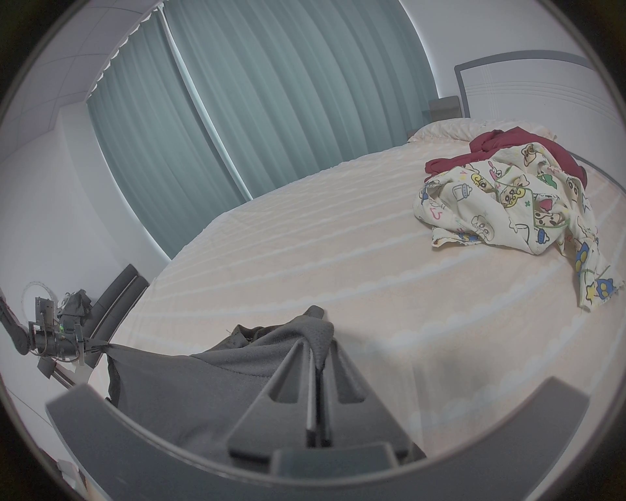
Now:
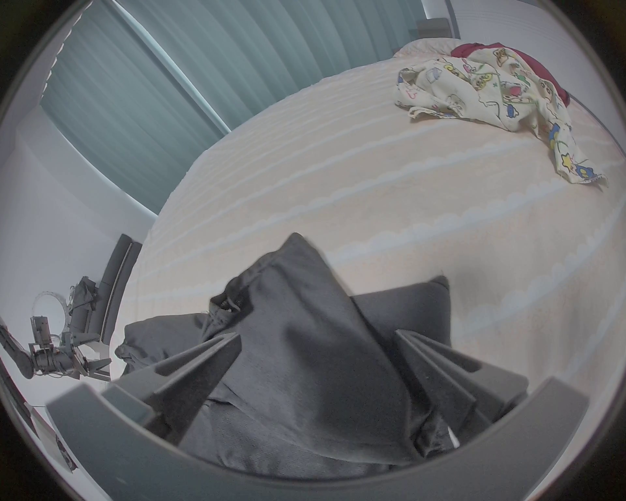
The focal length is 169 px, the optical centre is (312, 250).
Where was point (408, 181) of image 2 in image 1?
[424, 350]
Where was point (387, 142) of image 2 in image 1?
[407, 280]
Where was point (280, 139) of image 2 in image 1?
[294, 236]
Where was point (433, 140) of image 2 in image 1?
[456, 284]
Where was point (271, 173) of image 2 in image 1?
[279, 285]
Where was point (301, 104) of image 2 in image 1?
[319, 192]
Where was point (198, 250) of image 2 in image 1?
[193, 347]
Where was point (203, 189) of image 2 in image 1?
[211, 265]
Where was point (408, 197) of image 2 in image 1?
[421, 373]
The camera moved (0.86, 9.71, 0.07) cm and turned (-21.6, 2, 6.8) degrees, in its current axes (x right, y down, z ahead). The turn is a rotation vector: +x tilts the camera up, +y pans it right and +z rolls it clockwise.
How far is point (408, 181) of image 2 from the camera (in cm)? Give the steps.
Same point in image 1: (424, 350)
Lens distortion: too large to triangulate
Depth ≈ 15.2 cm
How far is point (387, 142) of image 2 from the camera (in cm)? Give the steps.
Same point in image 1: (407, 280)
Lens distortion: too large to triangulate
Depth ≈ 19.4 cm
